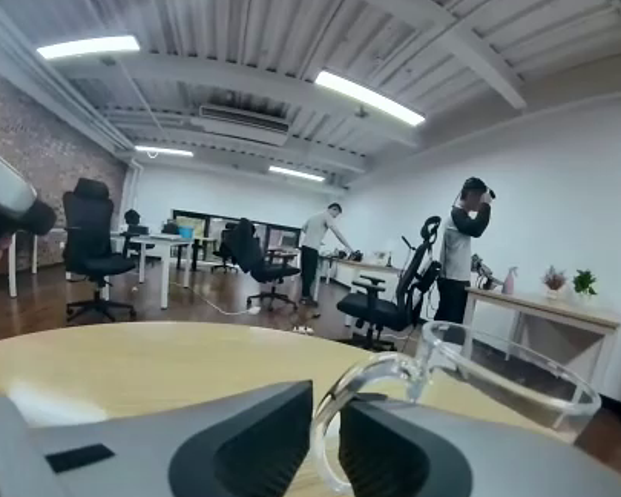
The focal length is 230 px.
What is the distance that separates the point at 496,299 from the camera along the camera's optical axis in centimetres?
121.4

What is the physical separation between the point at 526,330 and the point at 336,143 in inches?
171.57

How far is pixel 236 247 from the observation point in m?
2.613

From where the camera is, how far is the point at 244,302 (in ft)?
9.862

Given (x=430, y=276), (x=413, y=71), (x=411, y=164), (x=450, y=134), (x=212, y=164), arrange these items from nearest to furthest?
(x=430, y=276), (x=413, y=71), (x=450, y=134), (x=411, y=164), (x=212, y=164)

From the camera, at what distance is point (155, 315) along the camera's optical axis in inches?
79.32

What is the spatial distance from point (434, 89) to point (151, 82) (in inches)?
154.15

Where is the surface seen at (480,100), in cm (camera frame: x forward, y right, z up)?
(224.3, 207.1, 190.1)

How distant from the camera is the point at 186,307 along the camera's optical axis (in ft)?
7.949

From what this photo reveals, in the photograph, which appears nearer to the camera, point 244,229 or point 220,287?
point 244,229

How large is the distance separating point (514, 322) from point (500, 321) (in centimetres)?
15.4

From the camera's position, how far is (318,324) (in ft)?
8.405

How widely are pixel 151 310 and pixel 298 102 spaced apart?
2.985m

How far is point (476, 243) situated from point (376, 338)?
1.647 meters

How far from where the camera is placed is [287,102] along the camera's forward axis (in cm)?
275.5

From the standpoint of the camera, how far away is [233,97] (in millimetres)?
3240

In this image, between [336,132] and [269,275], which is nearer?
[269,275]

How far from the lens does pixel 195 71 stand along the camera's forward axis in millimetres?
2343

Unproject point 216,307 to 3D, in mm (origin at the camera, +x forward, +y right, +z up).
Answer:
(2605, -1118, -687)

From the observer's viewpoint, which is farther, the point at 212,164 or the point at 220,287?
the point at 212,164

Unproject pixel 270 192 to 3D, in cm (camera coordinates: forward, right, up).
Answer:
(521.3, -90.4, 127.5)

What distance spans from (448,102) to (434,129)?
1.787 ft

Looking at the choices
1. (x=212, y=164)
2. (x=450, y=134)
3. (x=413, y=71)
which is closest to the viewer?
(x=413, y=71)
